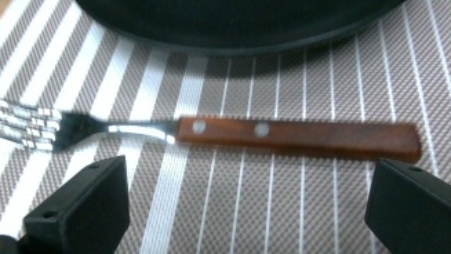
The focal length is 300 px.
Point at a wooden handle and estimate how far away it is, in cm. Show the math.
Position in the image: (330, 140)
Endpoints: (177, 134), (419, 143)
Apparent size = sqrt((419 - 177)^2 + (143 - 134)^2) = 242 px
Actual size: about 9.5 cm
Distance = focal length * actual size / apparent size = 300 * 9.5 / 242 = 11.8 cm
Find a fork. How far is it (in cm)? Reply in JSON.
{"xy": [48, 129], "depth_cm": 15.2}
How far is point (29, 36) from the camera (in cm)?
18.9
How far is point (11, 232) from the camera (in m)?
0.13
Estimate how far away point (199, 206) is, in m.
0.12
